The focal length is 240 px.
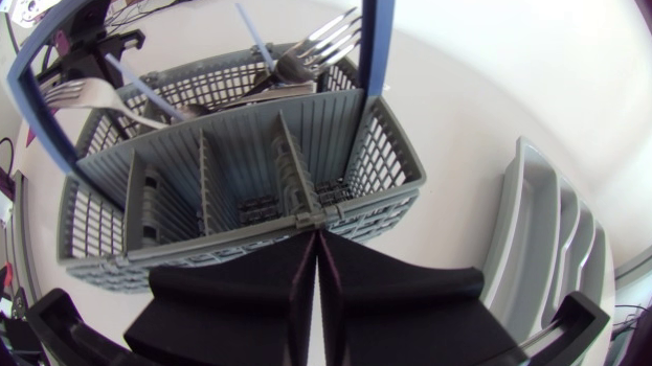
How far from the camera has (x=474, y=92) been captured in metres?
0.385

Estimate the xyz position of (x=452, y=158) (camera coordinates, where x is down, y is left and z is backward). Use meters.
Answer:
(-0.031, -0.168, -0.283)

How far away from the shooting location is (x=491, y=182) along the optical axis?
0.270m

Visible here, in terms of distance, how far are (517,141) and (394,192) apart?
0.862 feet

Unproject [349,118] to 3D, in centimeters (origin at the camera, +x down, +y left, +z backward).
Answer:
(-4.9, -1.8, -17.7)

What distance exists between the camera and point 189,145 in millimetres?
152

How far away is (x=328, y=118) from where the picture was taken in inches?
6.77

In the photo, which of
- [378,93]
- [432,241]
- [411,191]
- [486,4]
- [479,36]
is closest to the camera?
[411,191]

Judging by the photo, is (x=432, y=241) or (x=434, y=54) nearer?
(x=432, y=241)

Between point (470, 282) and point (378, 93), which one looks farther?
point (378, 93)

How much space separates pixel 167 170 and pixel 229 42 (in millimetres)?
369

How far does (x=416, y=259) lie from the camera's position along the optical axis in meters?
0.211

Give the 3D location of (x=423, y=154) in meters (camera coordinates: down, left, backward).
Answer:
(-0.035, -0.122, -0.280)

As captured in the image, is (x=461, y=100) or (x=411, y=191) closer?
(x=411, y=191)

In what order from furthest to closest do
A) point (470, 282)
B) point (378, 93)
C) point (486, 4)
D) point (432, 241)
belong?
point (486, 4), point (432, 241), point (378, 93), point (470, 282)

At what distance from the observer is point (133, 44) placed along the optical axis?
17.2 centimetres

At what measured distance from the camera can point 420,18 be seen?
0.438 m

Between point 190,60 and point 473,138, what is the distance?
20.15 inches

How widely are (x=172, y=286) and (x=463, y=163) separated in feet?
1.074

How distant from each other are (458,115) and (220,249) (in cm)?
37.9

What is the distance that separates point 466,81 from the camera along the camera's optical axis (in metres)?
0.404

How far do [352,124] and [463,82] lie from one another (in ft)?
1.234

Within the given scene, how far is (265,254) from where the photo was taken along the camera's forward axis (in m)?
0.067
